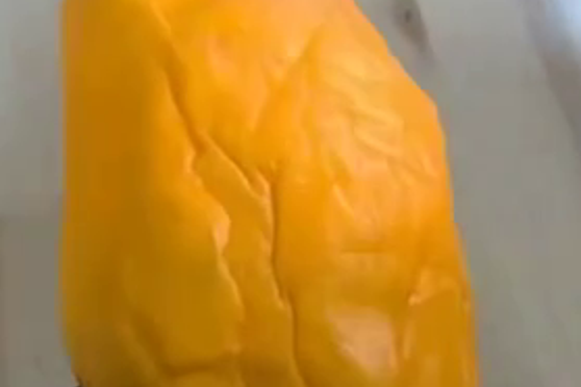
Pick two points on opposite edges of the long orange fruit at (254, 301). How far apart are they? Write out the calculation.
Actual span ≈ 4.9 cm
Endpoints: (64, 307), (471, 295)
Span in pixels = √((471 − 64)² + (307 − 295)²) = 407 px
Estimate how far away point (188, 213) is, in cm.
7.4
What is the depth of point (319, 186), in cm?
7.5
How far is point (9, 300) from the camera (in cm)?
15.2
